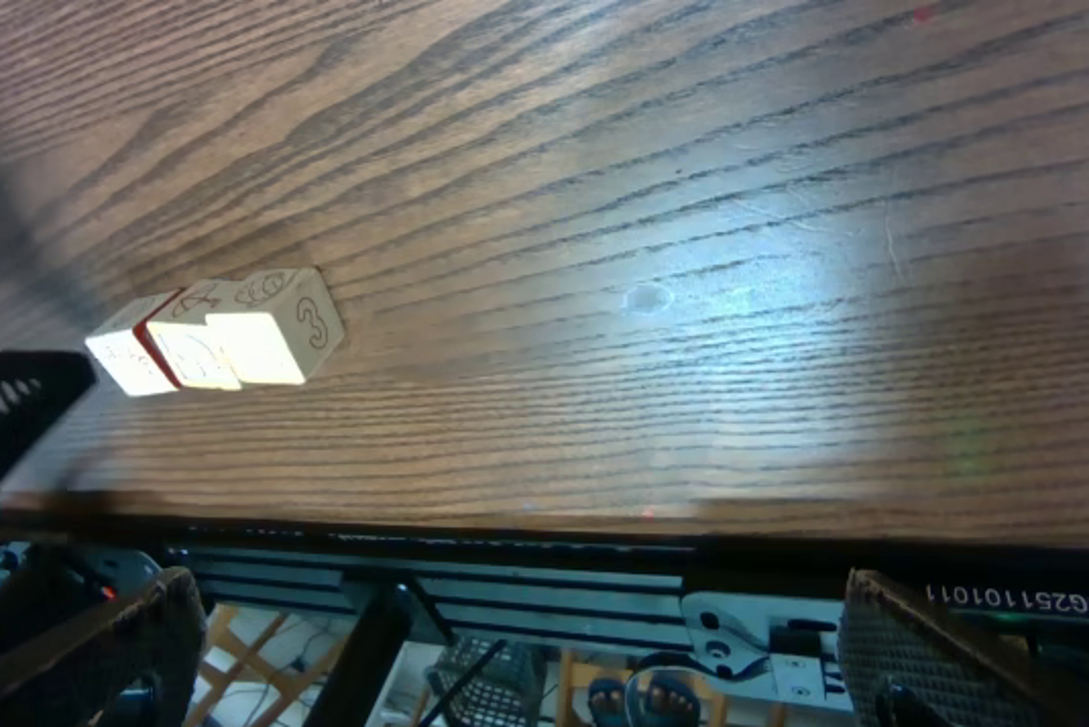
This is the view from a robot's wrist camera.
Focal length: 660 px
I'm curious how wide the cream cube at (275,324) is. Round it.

4 cm

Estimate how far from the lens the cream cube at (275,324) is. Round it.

22 cm

